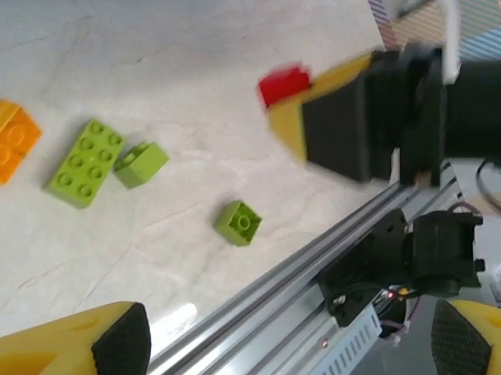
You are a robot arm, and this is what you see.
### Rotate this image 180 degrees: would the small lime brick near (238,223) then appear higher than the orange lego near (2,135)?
Yes

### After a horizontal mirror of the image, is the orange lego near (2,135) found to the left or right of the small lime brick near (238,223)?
Right

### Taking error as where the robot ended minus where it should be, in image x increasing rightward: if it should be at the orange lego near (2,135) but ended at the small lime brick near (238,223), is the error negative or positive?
Positive

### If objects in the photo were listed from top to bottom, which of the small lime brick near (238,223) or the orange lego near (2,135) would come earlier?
The orange lego

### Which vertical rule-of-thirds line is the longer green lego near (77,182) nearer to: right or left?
Left

